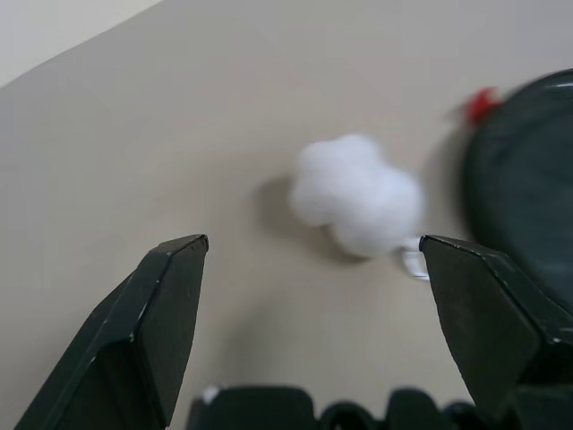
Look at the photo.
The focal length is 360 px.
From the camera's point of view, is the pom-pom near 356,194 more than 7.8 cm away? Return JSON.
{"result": true}

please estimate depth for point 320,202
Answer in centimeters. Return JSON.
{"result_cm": 16.0}

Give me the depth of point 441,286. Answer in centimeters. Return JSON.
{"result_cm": 9.2}

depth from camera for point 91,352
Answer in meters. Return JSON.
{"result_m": 0.057}

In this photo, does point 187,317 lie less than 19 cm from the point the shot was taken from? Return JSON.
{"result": true}

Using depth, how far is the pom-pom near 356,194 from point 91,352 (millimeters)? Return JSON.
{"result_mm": 119}

